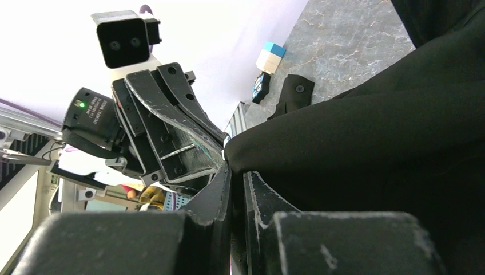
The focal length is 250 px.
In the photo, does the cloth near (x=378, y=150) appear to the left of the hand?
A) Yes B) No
B
